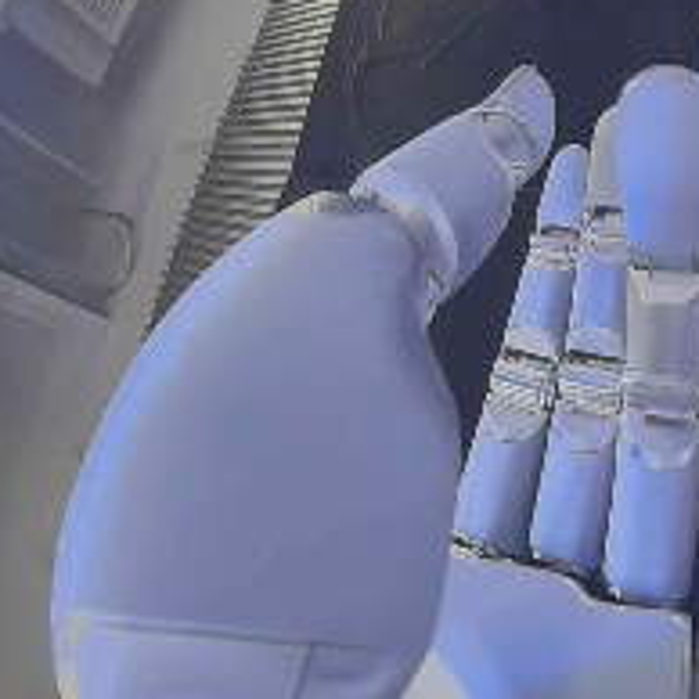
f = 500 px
The depth of the point at (174, 232) is 135.9 cm.
The camera sees the point at (297, 178) at a depth of 107.6 cm.
When the point at (585, 37) and the point at (416, 84) are compared by distance to the camera, the closer is the point at (585, 37).
The depth gap between the point at (326, 167) and the farther point at (95, 9) is 38.1 cm.
In the real scene, the point at (326, 167) and the point at (304, 181) are separated by 6.3 cm, point to point.
The real-world distance between the point at (416, 84) and the point at (95, 9) is approximately 122.1 cm.
The image puts the point at (304, 181) at a depth of 106.1 cm.
